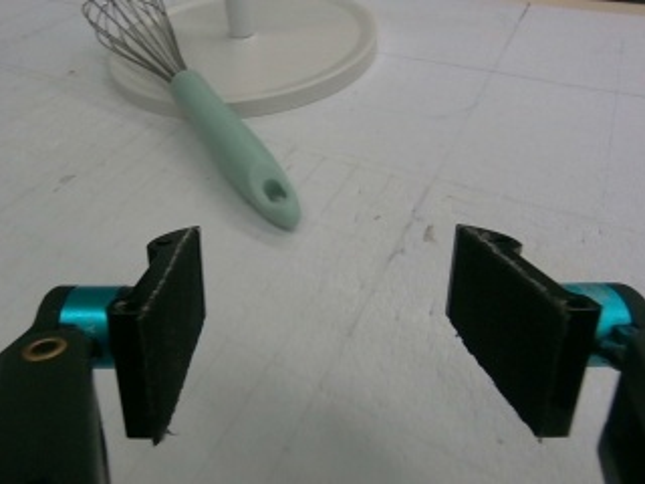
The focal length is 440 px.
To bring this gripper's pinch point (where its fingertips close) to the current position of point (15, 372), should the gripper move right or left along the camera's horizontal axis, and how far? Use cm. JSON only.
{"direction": "left", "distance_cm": 4.0}

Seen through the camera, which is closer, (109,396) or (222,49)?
(109,396)

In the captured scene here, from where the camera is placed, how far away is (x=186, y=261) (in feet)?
0.302

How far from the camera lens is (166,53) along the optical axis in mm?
319

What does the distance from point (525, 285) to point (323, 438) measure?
3.61 inches

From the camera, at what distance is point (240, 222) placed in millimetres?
213

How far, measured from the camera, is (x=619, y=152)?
0.243 metres

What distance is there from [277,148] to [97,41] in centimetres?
24.2

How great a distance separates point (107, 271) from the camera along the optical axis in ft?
0.635

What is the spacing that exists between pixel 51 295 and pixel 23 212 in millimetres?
184

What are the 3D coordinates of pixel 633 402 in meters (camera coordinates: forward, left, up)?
(0.065, -0.043, -0.022)

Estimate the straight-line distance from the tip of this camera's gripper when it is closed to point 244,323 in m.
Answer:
0.074

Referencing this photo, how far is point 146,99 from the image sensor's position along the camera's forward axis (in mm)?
280

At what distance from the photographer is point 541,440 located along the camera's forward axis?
145 mm

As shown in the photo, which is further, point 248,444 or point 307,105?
point 307,105

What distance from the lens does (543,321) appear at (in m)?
0.078

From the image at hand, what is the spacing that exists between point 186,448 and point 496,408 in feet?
0.343

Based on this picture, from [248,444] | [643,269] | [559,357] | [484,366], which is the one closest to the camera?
[559,357]

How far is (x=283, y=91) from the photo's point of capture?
0.903ft

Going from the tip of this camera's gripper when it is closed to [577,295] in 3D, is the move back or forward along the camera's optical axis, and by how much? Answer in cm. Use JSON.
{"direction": "back", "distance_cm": 3.5}

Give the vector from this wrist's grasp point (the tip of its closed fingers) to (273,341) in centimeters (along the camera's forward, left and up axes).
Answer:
(5.6, 1.8, -3.2)

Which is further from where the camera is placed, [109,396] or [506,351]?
[109,396]

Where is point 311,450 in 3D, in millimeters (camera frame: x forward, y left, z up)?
(142, 4, -68)

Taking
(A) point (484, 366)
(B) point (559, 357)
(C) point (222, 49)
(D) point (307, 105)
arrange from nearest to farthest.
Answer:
(B) point (559, 357)
(A) point (484, 366)
(D) point (307, 105)
(C) point (222, 49)

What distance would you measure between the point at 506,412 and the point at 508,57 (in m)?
0.259

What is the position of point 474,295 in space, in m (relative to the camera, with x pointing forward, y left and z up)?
(0.099, -0.033, -0.012)

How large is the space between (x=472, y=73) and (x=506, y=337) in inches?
10.27
